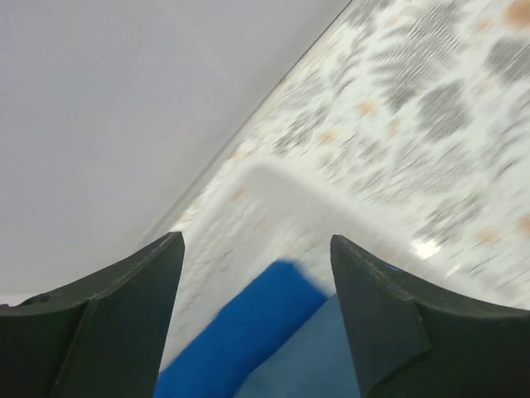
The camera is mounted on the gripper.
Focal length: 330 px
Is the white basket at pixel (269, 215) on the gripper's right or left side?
right
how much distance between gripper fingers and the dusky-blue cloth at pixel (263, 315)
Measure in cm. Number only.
20.5
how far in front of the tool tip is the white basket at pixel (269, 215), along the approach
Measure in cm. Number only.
16.8
